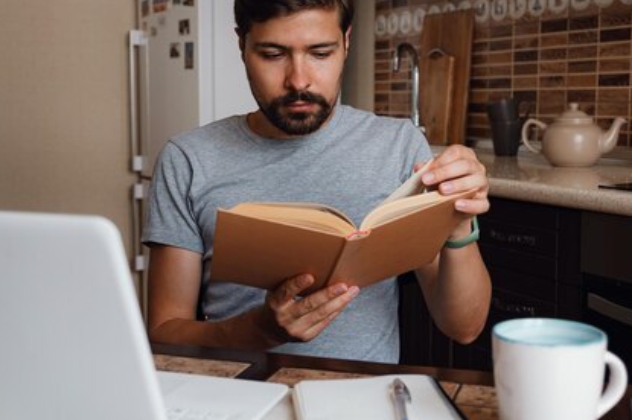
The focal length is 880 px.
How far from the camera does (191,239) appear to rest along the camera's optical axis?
1403 mm

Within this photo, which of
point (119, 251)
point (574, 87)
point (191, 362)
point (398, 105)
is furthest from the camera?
point (398, 105)

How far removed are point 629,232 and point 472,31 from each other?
135 cm

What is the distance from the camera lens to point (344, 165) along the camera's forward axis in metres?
1.45

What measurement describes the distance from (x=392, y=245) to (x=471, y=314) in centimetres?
40

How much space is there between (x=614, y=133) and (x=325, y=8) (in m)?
1.08

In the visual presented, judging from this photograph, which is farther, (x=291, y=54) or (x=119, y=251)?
(x=291, y=54)

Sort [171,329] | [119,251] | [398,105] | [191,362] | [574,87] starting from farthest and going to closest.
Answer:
[398,105]
[574,87]
[171,329]
[191,362]
[119,251]

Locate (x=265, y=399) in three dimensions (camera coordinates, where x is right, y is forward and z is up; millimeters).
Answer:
(-44, 782, -167)

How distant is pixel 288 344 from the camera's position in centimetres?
133

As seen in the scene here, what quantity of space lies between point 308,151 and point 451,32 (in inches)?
63.6

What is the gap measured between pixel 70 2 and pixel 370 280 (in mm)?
2886

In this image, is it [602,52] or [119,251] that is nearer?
[119,251]

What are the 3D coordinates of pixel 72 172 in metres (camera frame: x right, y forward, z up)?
(-1.01, 3.66, 0.15)

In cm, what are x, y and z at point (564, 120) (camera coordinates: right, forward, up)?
(62, 218, 22)

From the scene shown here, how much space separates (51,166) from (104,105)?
333mm

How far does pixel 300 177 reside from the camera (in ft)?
4.70

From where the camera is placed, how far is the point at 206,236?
4.67 feet

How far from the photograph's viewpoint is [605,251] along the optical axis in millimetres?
1717

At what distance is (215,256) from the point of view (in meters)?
1.01

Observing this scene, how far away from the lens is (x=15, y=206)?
11.9ft

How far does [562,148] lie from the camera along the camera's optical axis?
7.12 feet

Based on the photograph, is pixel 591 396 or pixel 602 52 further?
pixel 602 52
